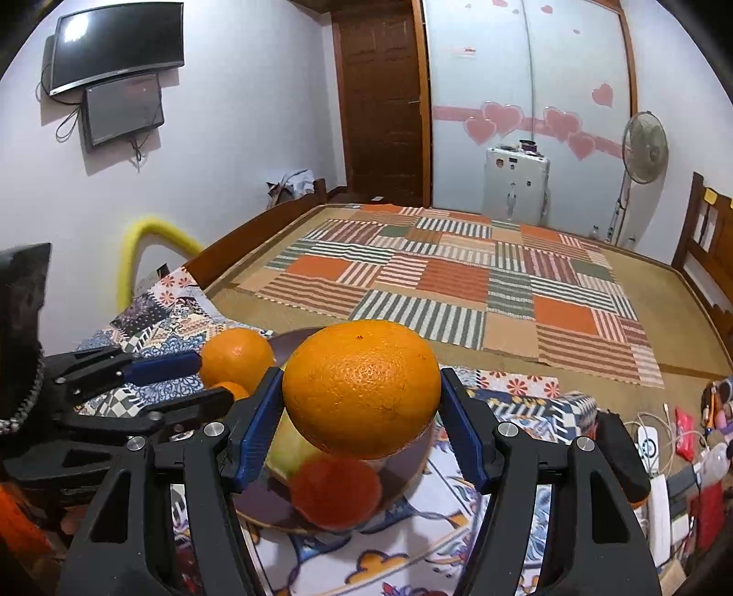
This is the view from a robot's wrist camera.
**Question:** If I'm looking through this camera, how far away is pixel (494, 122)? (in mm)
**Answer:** 1412

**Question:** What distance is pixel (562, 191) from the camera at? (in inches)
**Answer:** 56.9

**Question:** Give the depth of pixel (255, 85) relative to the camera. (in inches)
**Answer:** 54.6

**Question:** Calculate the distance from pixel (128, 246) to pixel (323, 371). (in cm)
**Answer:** 136.2

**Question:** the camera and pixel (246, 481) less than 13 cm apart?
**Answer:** Yes.

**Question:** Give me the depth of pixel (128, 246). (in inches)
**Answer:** 37.3

